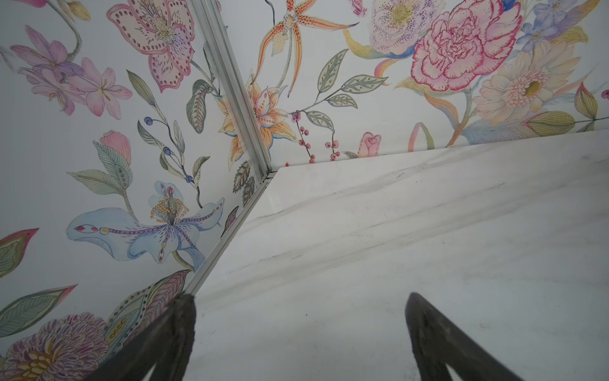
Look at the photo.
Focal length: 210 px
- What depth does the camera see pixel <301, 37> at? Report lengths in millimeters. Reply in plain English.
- Estimated at 426 millimetres.
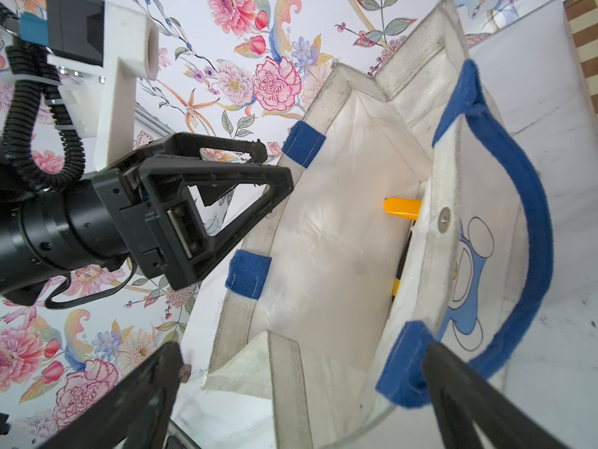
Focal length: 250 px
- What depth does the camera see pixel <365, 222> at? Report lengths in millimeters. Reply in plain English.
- Estimated at 346 millimetres.
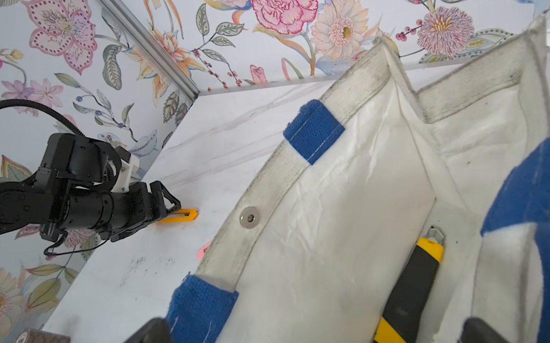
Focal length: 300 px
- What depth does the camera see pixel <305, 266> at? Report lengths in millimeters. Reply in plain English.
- Estimated at 252 millimetres.
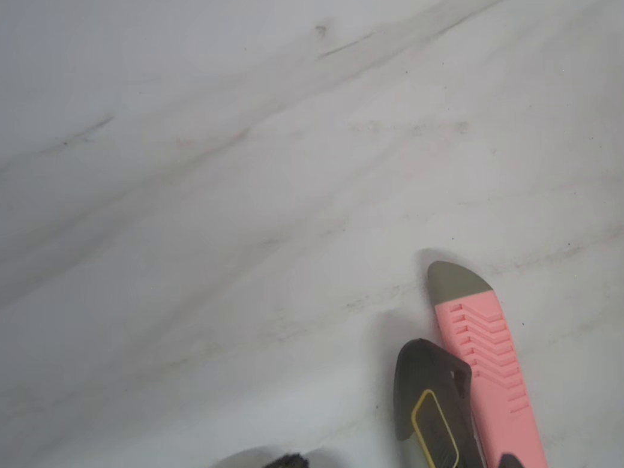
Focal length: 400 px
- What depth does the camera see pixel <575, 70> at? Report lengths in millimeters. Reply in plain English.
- Estimated at 267 millimetres.
